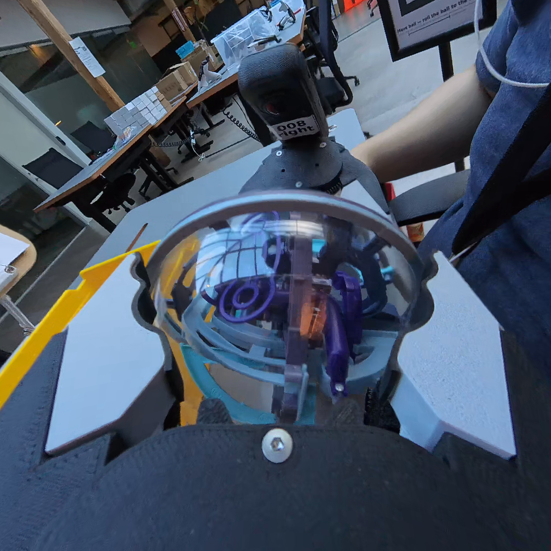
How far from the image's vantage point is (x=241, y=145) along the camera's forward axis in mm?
3359

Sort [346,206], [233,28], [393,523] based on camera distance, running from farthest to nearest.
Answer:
[233,28] → [346,206] → [393,523]

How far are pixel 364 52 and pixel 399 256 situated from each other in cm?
470.1

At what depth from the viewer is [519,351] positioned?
7.1 cm

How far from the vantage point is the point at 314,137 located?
228 mm

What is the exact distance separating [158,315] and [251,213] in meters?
0.075

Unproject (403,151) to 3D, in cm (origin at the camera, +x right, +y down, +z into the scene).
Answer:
(15.8, -15.4, 30.9)

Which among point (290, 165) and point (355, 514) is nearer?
point (355, 514)

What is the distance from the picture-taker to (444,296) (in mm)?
90

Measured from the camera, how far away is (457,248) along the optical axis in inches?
8.14

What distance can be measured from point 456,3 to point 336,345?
0.847 m

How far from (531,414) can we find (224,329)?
0.352ft

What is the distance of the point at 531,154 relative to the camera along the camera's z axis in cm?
13.5

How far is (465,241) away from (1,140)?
5.605 metres

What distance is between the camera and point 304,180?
21.8cm

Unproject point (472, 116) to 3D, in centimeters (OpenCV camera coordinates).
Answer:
(22.5, -18.3, 28.1)

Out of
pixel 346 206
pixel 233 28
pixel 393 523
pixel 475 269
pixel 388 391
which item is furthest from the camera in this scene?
pixel 233 28

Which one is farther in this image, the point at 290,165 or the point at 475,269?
the point at 290,165

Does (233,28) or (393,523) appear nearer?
(393,523)

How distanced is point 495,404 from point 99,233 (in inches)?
180.87

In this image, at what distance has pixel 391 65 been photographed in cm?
266.6

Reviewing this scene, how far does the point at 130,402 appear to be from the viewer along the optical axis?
0.211 feet

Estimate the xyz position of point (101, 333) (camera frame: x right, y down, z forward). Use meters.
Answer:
(-0.052, 0.017, 0.082)
